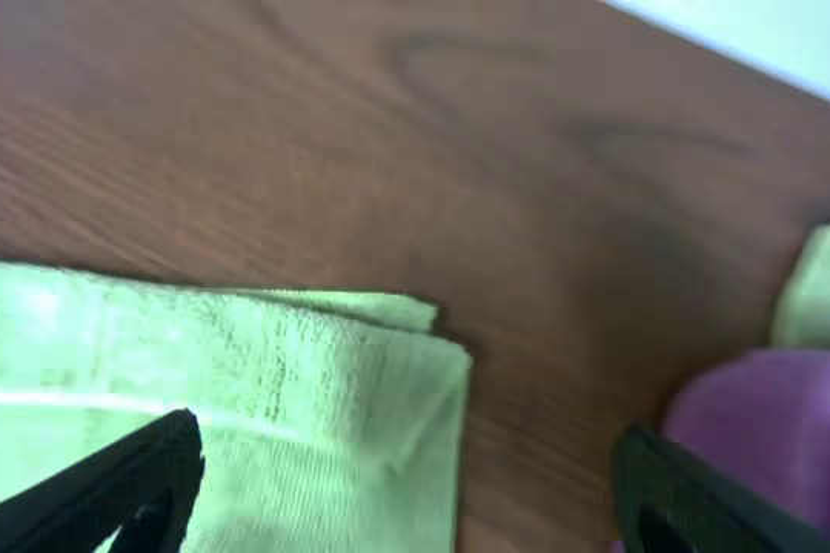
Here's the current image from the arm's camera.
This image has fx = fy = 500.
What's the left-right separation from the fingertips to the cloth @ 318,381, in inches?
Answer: left: 1.3 in
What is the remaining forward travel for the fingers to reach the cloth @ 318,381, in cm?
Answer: 8.6 cm
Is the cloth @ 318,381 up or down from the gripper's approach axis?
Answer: down
